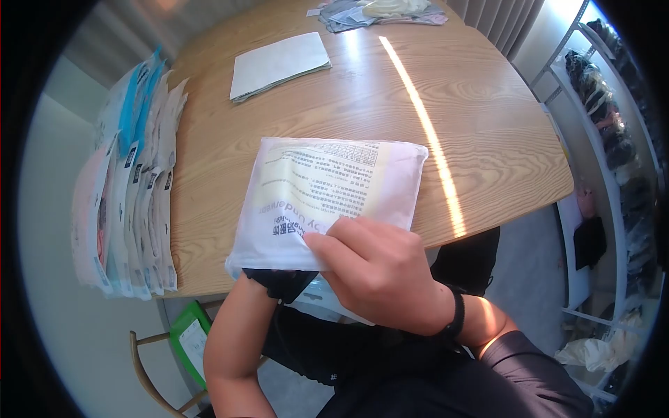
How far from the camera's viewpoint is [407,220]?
0.864 feet

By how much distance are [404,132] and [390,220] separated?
18.8cm

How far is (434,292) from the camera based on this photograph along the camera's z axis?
172 millimetres

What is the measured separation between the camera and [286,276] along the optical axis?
0.767 ft

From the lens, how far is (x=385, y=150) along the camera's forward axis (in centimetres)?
27.5

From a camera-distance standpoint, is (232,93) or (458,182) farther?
(232,93)

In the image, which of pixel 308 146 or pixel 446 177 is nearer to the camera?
pixel 308 146

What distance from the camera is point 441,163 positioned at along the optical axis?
329 mm

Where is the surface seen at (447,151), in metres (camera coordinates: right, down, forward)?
(0.178, -0.116, 0.333)

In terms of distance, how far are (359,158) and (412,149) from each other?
0.086 meters

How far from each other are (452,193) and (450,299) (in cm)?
19.6

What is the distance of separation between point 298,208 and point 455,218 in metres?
0.247

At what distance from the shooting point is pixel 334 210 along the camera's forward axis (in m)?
0.226

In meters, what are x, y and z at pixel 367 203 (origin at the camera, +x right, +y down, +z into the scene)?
(0.023, -0.016, 0.235)

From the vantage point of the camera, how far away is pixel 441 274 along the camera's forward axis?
689mm

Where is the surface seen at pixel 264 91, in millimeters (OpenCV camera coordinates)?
(-184, -286, 401)

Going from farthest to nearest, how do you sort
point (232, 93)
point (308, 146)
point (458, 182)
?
point (232, 93)
point (458, 182)
point (308, 146)

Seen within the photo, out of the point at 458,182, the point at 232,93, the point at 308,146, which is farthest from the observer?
the point at 232,93

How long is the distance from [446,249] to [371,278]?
624mm

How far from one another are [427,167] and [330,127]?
185 millimetres

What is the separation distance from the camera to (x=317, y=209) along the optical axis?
0.226 metres

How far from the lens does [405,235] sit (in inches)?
6.54
